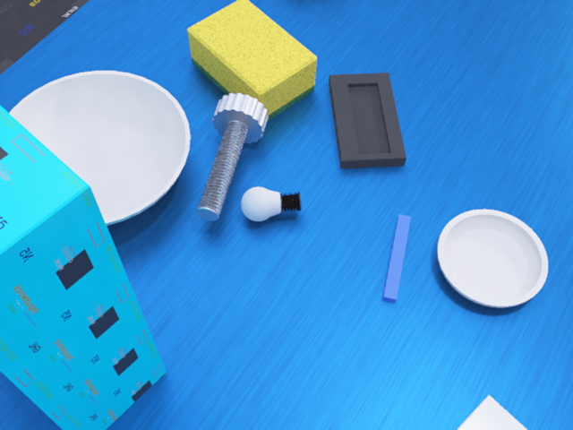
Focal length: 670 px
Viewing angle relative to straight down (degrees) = 32
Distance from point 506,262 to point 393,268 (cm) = 7.7
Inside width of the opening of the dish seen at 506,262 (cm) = 6.4
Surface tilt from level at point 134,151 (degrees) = 0
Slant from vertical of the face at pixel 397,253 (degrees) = 90
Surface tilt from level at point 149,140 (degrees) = 26
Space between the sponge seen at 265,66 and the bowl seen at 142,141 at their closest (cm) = 4.7
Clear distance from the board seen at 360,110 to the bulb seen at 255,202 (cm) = 4.3
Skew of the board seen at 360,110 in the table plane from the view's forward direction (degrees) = 6
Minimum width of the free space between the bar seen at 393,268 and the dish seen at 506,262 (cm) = 2.1
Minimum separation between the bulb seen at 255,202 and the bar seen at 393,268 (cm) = 6.7
